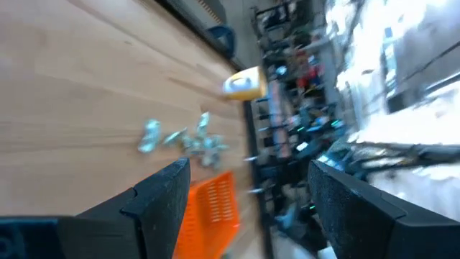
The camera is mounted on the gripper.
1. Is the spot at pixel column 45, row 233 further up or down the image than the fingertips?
Down
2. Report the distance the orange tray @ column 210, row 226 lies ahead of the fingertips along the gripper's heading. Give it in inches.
~10.2 inches
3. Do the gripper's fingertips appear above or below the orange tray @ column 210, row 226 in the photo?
Above
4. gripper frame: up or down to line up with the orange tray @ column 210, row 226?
Down
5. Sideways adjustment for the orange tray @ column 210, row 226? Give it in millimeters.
Left 52 millimeters
